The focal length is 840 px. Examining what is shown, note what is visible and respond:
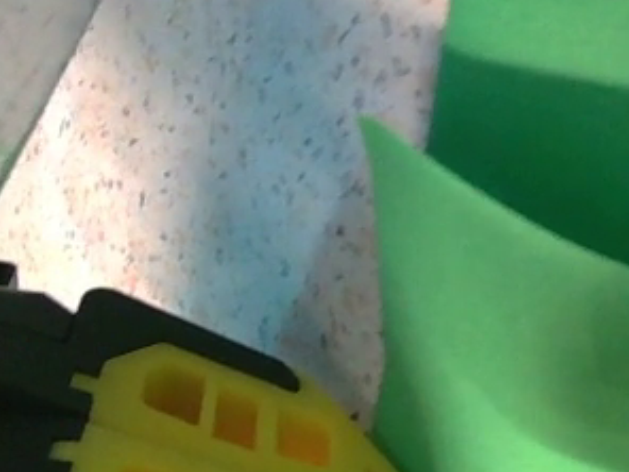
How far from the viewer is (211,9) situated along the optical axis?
17.7cm

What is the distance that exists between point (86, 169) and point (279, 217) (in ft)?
0.29

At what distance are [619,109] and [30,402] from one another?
90 millimetres

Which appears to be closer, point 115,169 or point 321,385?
point 321,385

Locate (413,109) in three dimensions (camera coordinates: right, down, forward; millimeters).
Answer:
(16, -21, 135)

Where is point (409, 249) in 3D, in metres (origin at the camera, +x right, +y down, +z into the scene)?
(0.016, 0.002, 0.140)

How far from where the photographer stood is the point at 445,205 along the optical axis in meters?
0.13

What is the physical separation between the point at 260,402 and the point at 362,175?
43 mm

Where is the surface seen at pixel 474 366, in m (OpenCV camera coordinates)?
(0.026, 0.021, 0.131)

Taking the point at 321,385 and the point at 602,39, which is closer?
the point at 602,39

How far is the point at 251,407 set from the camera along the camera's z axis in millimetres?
140

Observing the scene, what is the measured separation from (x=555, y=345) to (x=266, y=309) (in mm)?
74

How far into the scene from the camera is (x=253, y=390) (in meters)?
0.14

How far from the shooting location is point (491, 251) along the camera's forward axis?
0.411ft

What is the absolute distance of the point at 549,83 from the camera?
0.11 m

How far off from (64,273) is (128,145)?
0.202 feet

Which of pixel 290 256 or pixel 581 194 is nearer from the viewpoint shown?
pixel 581 194

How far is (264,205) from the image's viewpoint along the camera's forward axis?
0.17 m

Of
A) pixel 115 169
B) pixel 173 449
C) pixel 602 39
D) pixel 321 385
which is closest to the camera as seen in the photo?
pixel 602 39

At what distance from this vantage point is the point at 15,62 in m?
0.08

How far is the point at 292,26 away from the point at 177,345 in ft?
0.20

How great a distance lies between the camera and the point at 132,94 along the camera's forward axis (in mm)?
210

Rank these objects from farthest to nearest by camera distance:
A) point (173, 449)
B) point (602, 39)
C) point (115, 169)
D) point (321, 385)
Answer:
point (115, 169), point (321, 385), point (173, 449), point (602, 39)
